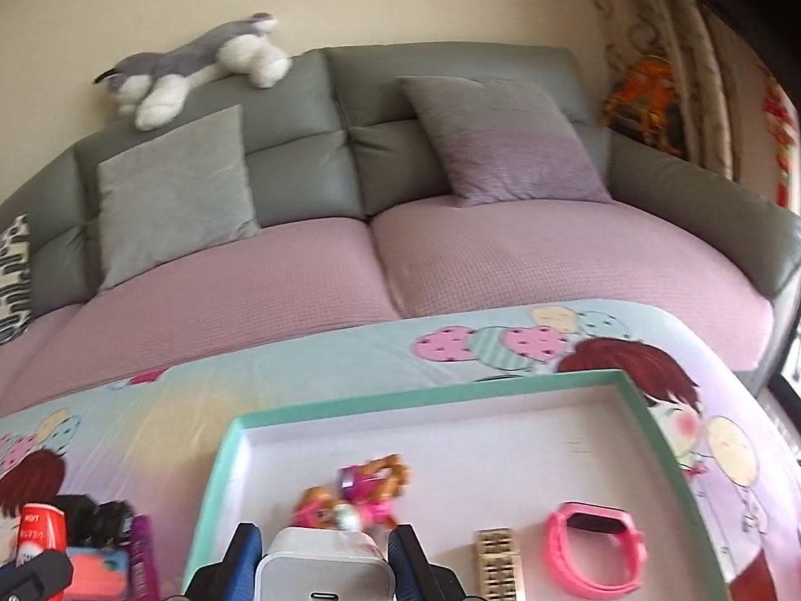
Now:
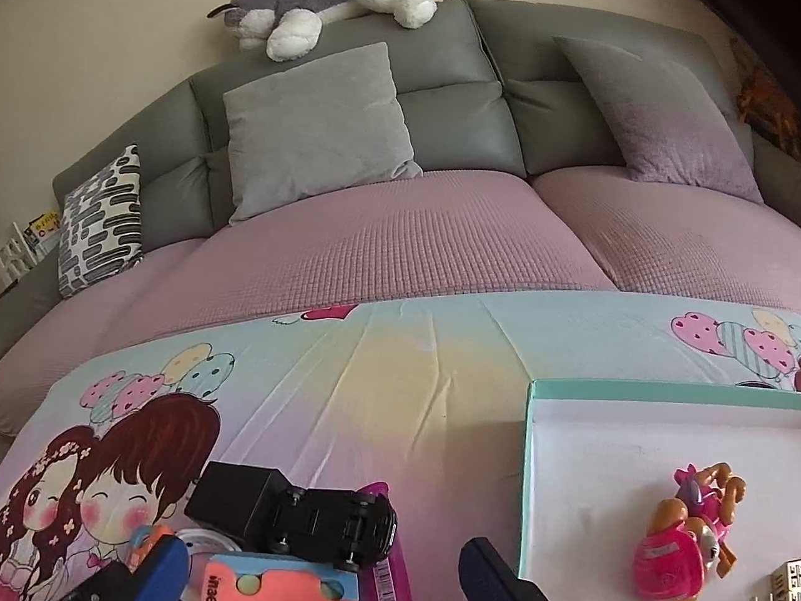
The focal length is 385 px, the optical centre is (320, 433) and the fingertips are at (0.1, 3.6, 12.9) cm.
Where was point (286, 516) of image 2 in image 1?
[91, 522]
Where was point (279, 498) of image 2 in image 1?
[88, 513]
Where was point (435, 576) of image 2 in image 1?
[171, 558]
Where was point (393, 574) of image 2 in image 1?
[145, 557]
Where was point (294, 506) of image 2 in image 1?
[95, 515]
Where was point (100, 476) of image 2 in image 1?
out of view
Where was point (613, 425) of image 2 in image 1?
[315, 439]
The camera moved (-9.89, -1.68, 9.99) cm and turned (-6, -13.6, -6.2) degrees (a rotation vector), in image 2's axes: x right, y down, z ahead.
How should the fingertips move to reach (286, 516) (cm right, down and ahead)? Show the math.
Same point in image 1: (91, 522)
Lens distortion: too large to triangulate
Depth ≈ 18.5 cm
Right of the camera = (x − centre x) × depth / focal length = (286 − 320) × 18.5 / 385 = -1.6 cm
Down from the camera = (y − centre y) × depth / focal length = (516 − 433) × 18.5 / 385 = 4.0 cm
Offset = (right, down, depth) − fingertips = (-1.6, 4.0, 18.5) − (0.1, 3.6, 12.9) = (-1.7, 0.4, 5.6) cm
Would closing now pinch that exact spot? no
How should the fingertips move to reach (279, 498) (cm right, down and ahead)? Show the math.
Same point in image 1: (88, 513)
Lens distortion: too large to triangulate
Depth ≈ 19.6 cm
Right of the camera = (x − centre x) × depth / focal length = (279 − 320) × 19.6 / 385 = -2.1 cm
Down from the camera = (y − centre y) × depth / focal length = (498 − 433) × 19.6 / 385 = 3.3 cm
Offset = (right, down, depth) − fingertips = (-2.1, 3.3, 19.6) − (0.1, 3.6, 12.9) = (-2.2, -0.3, 6.7) cm
Would closing now pinch that exact spot? no
